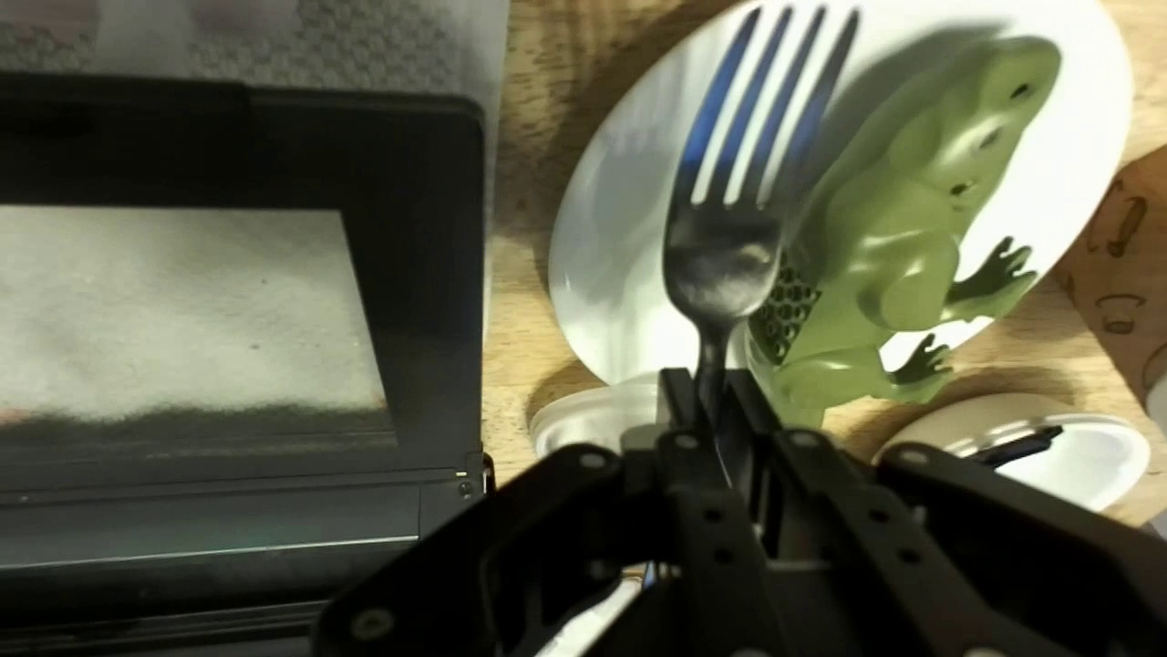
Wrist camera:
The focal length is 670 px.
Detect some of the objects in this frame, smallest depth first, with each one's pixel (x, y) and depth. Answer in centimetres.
green plastic dinosaur toy: [872, 256], 17.7 cm
white plate: [612, 307], 21.6 cm
brown printed paper: [1114, 273], 22.7 cm
clear plastic container: [600, 416], 24.6 cm
black toaster oven: [263, 514], 24.8 cm
white bowl: [1097, 459], 31.8 cm

